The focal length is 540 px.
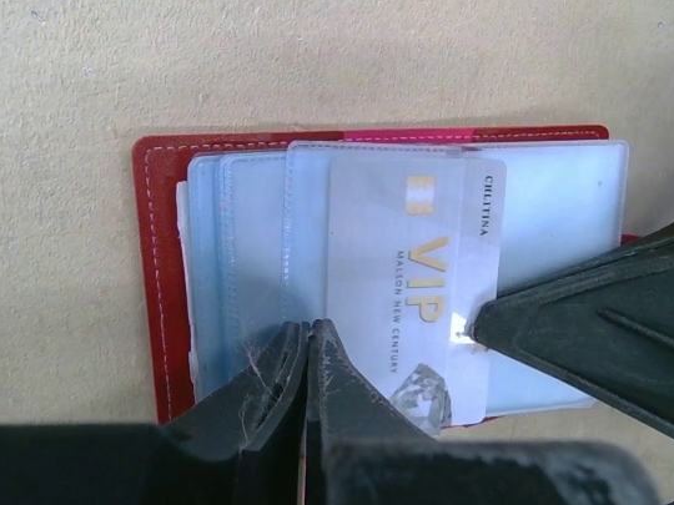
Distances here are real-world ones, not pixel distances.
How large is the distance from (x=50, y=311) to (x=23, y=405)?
0.03m

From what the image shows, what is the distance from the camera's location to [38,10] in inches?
4.72

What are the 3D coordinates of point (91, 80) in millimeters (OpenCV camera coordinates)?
(-59, -41, 127)

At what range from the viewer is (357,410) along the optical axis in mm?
83

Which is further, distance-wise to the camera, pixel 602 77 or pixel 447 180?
pixel 602 77

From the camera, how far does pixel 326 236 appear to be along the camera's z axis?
14.7 centimetres

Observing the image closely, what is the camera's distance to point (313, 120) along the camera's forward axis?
0.15 metres

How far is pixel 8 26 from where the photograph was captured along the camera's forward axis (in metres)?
0.12

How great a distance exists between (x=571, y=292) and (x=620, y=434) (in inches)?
5.05

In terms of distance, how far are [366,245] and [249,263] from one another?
33 mm

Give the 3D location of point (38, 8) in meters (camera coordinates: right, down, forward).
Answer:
(-0.068, -0.056, 0.120)

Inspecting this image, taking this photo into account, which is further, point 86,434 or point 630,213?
point 630,213

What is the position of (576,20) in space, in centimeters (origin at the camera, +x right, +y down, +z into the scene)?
(8.3, -8.1, 18.4)

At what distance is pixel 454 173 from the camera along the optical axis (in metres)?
0.16

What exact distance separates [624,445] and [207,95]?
0.781 feet

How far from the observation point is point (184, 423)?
0.08 m

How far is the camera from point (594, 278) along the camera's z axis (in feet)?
0.51

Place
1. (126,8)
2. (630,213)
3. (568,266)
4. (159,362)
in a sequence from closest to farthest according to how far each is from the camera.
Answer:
(126,8), (159,362), (568,266), (630,213)

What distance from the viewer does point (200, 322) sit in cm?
14.2

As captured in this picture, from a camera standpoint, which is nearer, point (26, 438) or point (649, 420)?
point (26, 438)

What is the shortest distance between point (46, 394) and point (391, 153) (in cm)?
11.1

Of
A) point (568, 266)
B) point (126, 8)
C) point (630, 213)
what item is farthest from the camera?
point (630, 213)

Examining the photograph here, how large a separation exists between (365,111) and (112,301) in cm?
8.8
